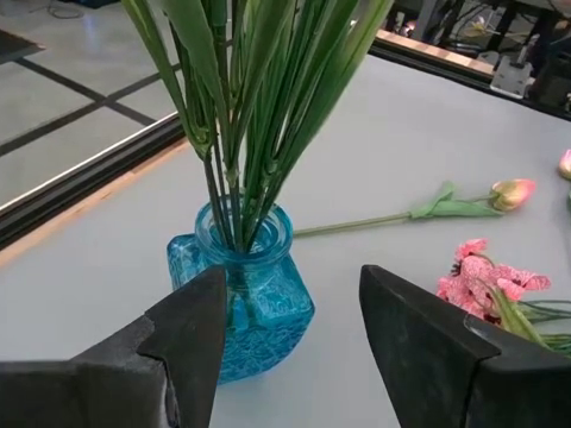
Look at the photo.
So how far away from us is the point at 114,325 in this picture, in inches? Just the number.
10.6

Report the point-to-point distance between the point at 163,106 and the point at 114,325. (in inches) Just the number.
78.2

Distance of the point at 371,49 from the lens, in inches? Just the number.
28.3

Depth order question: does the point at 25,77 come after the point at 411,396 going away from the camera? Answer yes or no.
yes

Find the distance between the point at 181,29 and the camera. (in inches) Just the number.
4.5

